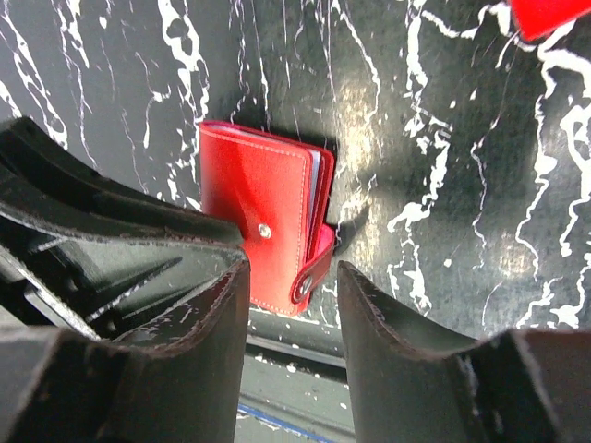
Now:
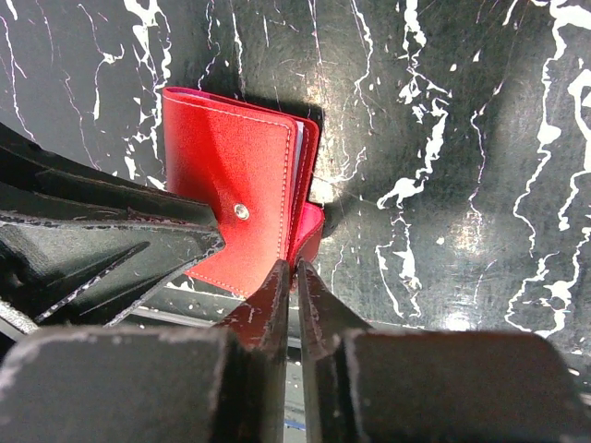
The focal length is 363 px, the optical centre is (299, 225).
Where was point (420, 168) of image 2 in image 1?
[426, 194]
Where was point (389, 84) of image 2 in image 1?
[395, 119]
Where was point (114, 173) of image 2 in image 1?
[158, 194]
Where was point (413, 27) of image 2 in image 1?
[415, 70]
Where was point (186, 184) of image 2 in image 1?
[218, 205]
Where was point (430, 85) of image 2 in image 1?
[432, 120]
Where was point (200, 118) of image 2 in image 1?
[231, 149]
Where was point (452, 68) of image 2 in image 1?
[452, 105]
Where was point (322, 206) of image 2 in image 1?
[338, 227]
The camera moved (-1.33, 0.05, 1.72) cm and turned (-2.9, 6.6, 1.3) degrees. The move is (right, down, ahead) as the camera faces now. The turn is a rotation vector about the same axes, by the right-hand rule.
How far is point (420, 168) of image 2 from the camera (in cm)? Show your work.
In image 1: (426, 194)
Lens distortion: small
Corrected for the turn = (426, 194) rotated by (2.9, -6.6, -1.3) degrees = (380, 174)
Parallax in x = 380 - 420 = -40 px
Pixels from centre = 380 - 299 = 81 px
Depth = (focal length * move right - pixels from centre * move ahead) / parallax = (363 * (-1.33) - 81 * 1.72) / (-40) = (-482.79 - 139.32) / (-40) = -622.11 / (-40) = 15.6 cm
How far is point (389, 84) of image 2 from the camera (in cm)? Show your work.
In image 1: (395, 119)
Lens distortion: small
Corrected for the turn = (395, 119) rotated by (2.9, -6.6, -1.3) degrees = (350, 100)
Parallax in x = 350 - 389 = -39 px
Pixels from centre = 350 - 299 = 51 px
Depth = (focal length * move right - pixels from centre * move ahead) / parallax = (363 * (-1.33) - 51 * 1.72) / (-39) = (-482.79 - 87.72) / (-39) = -570.51 / (-39) = 14.6 cm
